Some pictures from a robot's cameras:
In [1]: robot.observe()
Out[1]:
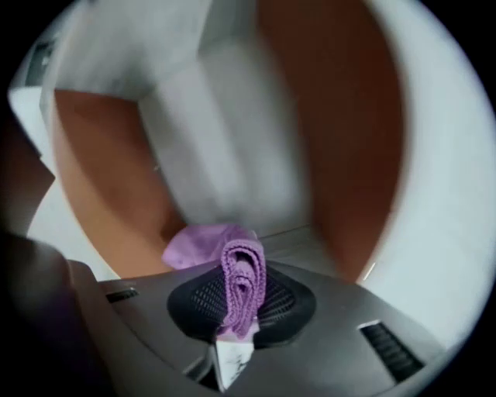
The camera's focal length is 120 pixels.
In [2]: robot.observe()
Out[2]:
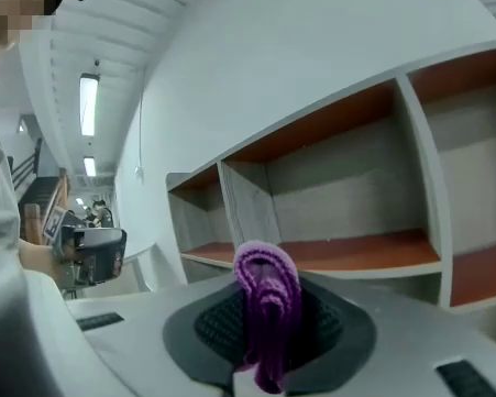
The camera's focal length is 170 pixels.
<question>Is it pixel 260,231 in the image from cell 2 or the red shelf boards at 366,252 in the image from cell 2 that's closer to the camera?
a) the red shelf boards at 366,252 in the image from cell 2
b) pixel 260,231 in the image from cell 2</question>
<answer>a)</answer>
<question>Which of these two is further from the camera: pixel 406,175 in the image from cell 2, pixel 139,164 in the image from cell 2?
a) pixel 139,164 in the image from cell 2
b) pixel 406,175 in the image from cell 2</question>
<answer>a)</answer>
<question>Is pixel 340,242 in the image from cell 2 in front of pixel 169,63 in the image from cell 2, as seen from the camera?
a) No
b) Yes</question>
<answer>b)</answer>
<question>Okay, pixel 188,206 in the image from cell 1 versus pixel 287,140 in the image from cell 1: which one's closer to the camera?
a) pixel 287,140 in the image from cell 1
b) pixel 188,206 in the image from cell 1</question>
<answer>a)</answer>
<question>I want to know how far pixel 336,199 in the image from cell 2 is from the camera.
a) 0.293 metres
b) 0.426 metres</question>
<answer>a)</answer>
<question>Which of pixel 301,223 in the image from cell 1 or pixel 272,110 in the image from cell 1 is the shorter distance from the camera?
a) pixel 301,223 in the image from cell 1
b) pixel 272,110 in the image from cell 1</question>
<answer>b)</answer>
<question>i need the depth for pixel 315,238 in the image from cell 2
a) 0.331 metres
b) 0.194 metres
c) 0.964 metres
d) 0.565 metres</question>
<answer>a)</answer>
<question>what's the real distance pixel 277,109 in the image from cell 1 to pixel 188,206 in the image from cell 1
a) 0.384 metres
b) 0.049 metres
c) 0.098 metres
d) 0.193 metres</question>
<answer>d)</answer>
